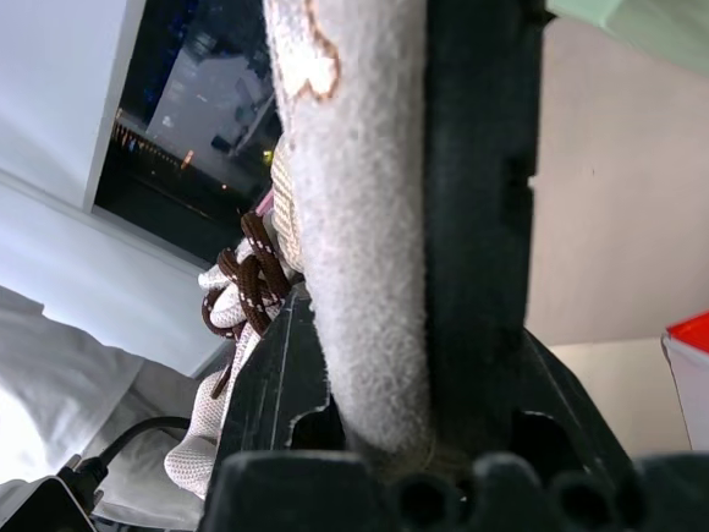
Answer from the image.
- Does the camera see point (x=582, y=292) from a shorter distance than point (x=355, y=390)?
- No.
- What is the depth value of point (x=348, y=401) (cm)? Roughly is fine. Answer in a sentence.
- Along the camera's viewing axis, point (x=348, y=401) is 6 centimeters out.
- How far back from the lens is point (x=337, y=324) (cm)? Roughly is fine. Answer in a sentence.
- The camera sees point (x=337, y=324) at a depth of 6 centimeters.
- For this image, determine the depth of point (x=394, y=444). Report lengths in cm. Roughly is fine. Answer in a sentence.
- In camera coordinates, point (x=394, y=444) has a depth of 6 centimeters.
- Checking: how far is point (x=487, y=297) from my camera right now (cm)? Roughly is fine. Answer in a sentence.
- Measured from the camera, point (x=487, y=297) is 6 centimeters away.
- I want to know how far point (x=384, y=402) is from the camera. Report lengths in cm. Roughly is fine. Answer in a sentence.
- Point (x=384, y=402) appears at a camera distance of 6 centimeters.
